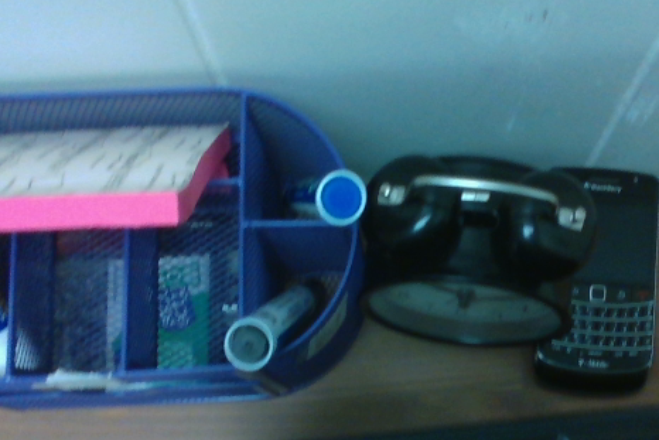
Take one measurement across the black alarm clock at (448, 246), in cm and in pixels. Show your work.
Actual size ≈ 8.4 cm
Endpoints: (363, 233), (581, 267)
Size in the image = √((581 − 363)² + (267 − 233)²) = 221 px
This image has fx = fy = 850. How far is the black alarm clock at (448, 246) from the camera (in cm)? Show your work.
Distance = focal length × actual size ÷ size in the image = 850 × 8.4 ÷ 221 = 32.3 cm
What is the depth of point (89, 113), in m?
0.36
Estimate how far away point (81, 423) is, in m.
0.43
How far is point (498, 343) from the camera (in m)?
0.40
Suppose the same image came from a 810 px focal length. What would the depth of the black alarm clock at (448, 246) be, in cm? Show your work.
Distance = focal length × actual size ÷ size in the image = 810 × 8.4 ÷ 221 = 30.8 cm
